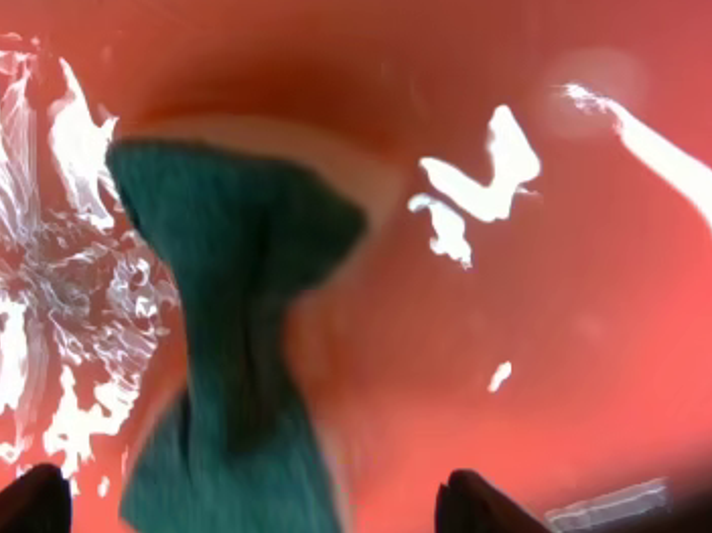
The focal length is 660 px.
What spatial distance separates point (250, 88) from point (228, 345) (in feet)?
0.157

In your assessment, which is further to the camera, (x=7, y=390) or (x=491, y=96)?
(x=7, y=390)

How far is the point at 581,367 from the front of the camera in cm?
14.3

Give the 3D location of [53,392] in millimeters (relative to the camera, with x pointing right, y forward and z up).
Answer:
(-70, 144, -29)

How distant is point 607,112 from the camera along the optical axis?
12.3cm

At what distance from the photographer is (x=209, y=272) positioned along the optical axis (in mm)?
115

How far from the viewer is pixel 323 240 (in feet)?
0.385

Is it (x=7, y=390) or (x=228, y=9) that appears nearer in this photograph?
(x=228, y=9)

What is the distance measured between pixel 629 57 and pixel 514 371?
64 millimetres

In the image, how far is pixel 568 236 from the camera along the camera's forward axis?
132 millimetres

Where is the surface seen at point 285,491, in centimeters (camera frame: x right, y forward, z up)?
(-1.5, 13.4, -4.6)

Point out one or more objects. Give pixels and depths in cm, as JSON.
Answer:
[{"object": "green sponge", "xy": [234, 367], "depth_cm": 12.3}]

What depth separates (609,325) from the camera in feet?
0.458

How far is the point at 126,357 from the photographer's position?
141 mm

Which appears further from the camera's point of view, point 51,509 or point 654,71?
point 654,71

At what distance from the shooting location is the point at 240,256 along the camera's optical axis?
114mm
